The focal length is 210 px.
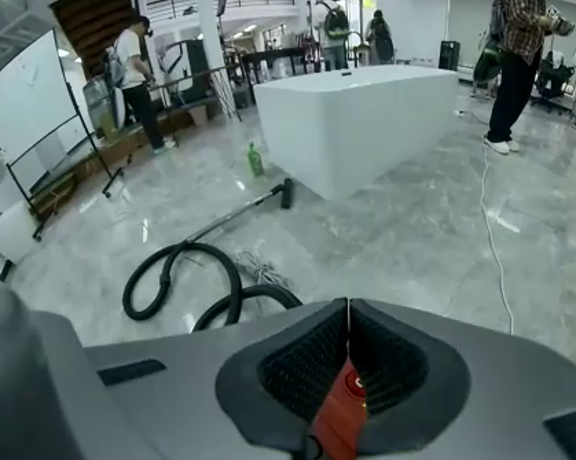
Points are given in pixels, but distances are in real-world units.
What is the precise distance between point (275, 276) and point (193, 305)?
0.388 metres

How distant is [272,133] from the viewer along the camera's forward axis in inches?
52.35

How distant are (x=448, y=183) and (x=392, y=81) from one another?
2.307 feet

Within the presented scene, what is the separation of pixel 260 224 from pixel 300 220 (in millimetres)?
221

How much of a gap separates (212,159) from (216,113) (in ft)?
6.413

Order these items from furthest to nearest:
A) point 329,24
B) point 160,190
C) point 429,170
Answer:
1. point 329,24
2. point 160,190
3. point 429,170

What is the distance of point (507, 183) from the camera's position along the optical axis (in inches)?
32.37

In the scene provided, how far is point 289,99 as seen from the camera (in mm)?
929

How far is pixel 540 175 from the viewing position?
0.751 meters

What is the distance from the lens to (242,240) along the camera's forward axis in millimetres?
1104

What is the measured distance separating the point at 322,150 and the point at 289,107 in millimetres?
309

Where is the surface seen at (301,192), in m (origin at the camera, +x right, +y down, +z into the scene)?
(0.080, -0.225, 1.257)

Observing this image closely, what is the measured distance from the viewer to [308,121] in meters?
0.881

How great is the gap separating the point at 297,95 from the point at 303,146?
0.275 m

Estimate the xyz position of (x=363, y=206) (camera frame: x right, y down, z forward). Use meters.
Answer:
(0.396, -0.119, 1.038)

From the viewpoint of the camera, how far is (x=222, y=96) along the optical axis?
118.60 inches

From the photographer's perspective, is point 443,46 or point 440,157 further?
point 443,46

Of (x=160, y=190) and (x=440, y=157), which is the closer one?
(x=440, y=157)

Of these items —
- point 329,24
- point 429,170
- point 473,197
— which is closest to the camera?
point 473,197

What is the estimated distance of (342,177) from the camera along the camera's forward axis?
1.027 m

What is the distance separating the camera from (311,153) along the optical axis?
1016mm

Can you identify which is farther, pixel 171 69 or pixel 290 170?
pixel 171 69

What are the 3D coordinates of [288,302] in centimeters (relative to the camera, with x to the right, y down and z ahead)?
(-0.4, 19.5, 56.3)
